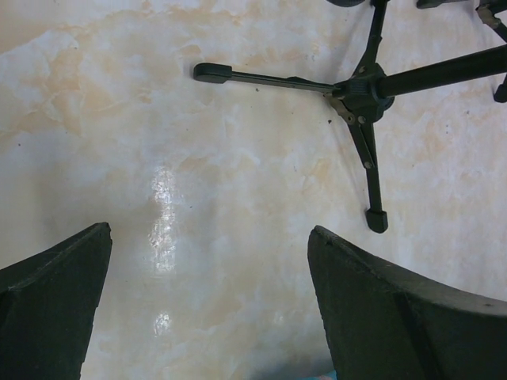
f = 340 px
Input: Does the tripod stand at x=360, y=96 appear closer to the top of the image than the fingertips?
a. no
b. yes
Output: b.
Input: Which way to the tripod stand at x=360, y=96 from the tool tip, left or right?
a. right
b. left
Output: a.
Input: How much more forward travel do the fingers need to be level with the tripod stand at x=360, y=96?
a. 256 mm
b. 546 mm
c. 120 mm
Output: c.
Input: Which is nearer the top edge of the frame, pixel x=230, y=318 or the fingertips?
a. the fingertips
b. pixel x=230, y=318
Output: a.
